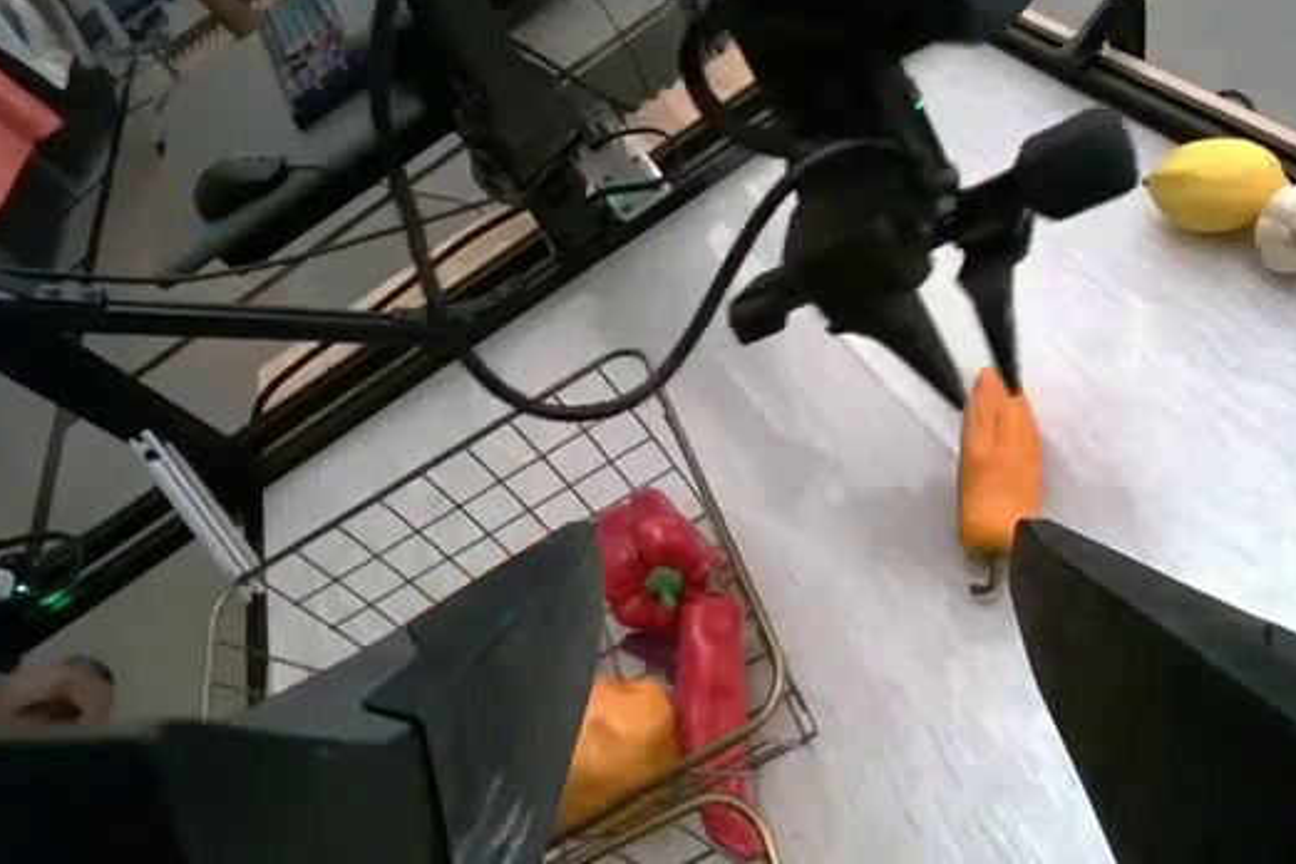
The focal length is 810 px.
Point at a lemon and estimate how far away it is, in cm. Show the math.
Position in the image: (1212, 182)
Opposite edges: (1217, 140), (1217, 232)
Span in the image = 232 - 140 = 92 px
Real span ≈ 5.2 cm
Distance from the camera = focal length × real span / span in the image = 810 × 5.2 / 92 = 45.8 cm
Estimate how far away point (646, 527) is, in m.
0.444
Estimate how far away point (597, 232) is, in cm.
70.3
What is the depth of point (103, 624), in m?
0.683
